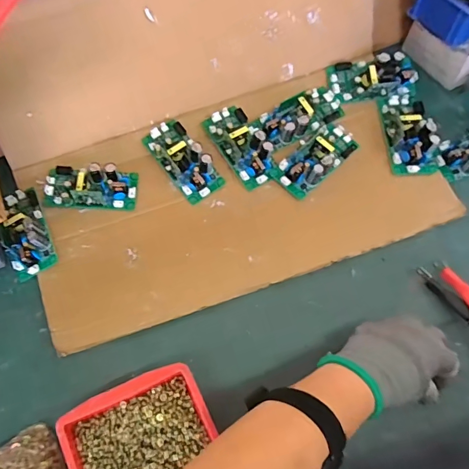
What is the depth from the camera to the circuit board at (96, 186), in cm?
51.7
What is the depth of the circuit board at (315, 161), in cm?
51.8
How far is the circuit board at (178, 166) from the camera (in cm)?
52.6
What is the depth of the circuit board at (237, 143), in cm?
52.9
